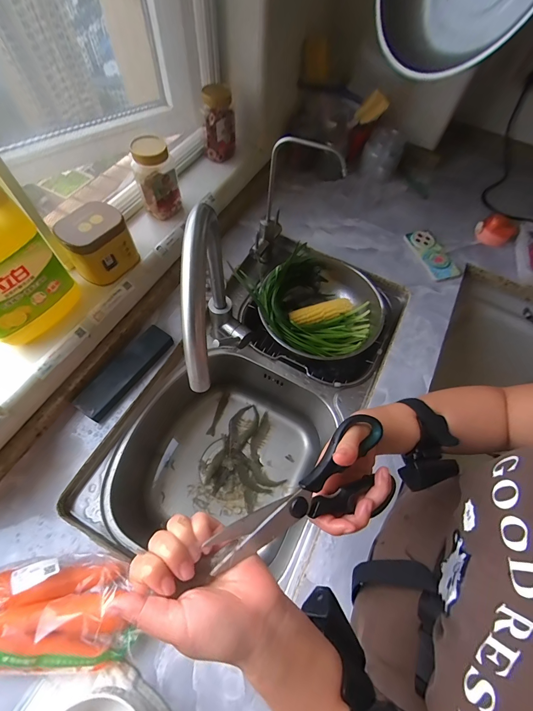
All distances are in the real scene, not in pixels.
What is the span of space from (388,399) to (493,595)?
1.299 ft

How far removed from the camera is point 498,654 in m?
0.20

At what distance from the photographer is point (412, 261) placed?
30.90 inches

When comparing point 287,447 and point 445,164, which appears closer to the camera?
point 287,447

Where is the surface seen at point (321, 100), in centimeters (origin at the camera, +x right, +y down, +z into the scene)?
(14.6, -67.5, 81.9)

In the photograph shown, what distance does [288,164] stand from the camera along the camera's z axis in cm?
94.6

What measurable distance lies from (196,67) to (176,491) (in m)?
0.96

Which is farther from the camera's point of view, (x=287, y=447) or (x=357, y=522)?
(x=287, y=447)

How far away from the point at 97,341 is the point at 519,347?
1172mm

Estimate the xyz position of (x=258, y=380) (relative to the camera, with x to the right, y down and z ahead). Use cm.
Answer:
(-2.1, 6.1, 76.8)

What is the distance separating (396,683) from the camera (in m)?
0.33

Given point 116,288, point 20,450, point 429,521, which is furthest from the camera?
point 116,288

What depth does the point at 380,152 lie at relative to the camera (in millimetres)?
856

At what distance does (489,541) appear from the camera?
26.4 centimetres

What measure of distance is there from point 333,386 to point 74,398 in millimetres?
495

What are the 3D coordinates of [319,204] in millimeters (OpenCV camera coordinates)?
(152, -430, 880)

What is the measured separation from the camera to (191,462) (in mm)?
723

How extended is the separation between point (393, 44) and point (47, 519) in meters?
0.97

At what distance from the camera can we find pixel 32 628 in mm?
393

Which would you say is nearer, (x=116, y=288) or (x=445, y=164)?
(x=116, y=288)

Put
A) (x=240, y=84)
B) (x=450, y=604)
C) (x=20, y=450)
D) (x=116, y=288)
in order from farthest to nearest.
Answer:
(x=240, y=84), (x=116, y=288), (x=20, y=450), (x=450, y=604)

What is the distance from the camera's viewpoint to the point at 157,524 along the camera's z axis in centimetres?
63.2

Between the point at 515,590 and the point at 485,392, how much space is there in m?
0.23
